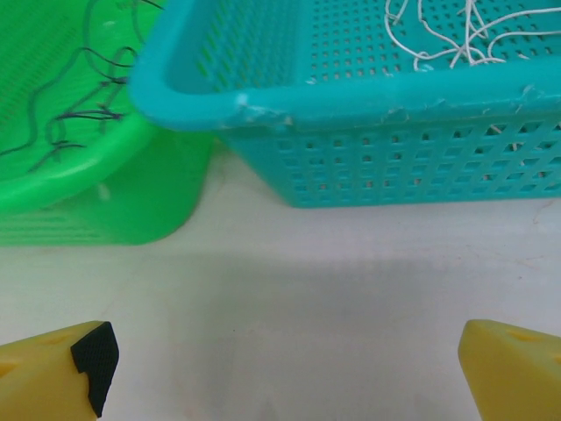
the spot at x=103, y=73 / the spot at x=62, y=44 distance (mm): 71
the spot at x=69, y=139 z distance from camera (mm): 292
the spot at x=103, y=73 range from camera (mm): 345
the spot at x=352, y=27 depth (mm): 295
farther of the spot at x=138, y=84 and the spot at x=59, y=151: spot at x=59, y=151
